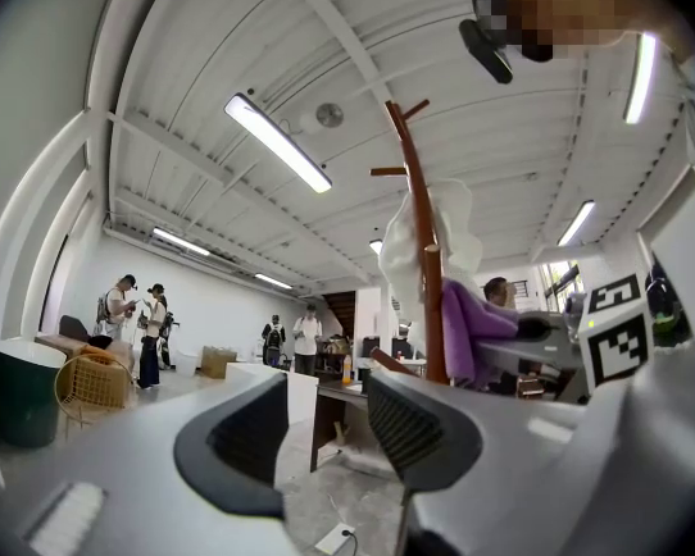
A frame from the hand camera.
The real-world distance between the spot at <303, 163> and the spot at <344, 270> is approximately 3.31 metres.
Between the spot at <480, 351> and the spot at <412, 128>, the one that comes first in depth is the spot at <480, 351>.
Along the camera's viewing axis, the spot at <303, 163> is 1.52 metres out.
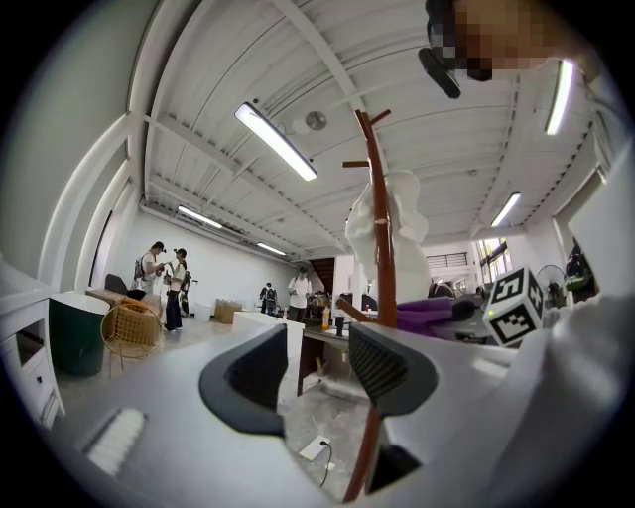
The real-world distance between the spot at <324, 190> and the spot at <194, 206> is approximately 3.00 metres.
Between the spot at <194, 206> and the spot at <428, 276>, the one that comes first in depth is the spot at <428, 276>.
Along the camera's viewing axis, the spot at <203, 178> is 2.22 metres out.
